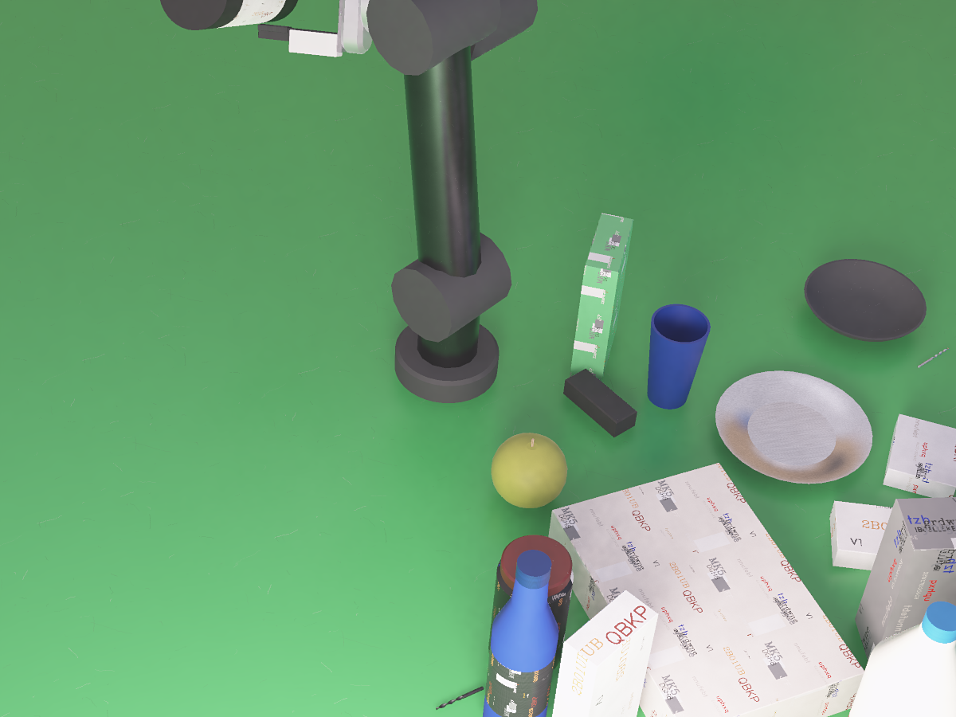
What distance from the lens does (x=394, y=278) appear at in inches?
74.29

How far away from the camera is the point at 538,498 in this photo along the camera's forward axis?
5.931 ft

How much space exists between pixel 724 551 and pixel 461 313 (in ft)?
1.245

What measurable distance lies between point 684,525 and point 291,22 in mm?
1092

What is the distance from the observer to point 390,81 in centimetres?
240.5

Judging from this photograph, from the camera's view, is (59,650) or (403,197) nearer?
(59,650)

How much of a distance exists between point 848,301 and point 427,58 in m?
0.710

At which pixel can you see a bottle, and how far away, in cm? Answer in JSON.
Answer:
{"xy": [523, 644], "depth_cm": 153.0}

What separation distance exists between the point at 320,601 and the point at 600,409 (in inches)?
15.64

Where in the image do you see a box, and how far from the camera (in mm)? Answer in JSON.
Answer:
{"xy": [601, 295], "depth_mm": 1902}

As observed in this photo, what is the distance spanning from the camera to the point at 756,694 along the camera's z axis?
1619mm

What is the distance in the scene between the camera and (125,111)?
231.5 cm

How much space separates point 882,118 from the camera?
2.414 meters

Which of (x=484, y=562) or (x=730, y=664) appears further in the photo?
(x=484, y=562)

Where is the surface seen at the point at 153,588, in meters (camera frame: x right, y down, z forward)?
(-0.326, 0.231, 1.738)

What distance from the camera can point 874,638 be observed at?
1.706m

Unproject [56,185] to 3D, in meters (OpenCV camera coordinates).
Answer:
(-0.533, -0.220, 2.194)

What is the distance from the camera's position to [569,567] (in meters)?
1.608

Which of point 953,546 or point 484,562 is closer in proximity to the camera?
point 953,546
